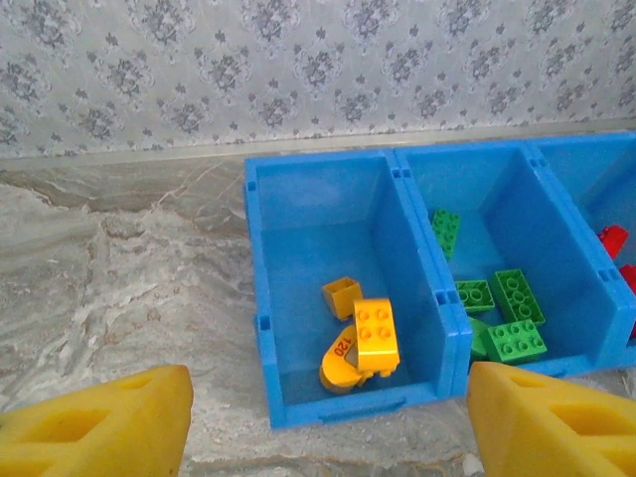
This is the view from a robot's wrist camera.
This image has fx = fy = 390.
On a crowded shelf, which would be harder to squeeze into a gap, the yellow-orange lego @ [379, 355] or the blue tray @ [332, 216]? the blue tray
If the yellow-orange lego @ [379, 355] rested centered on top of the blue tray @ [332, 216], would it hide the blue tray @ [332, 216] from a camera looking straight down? no
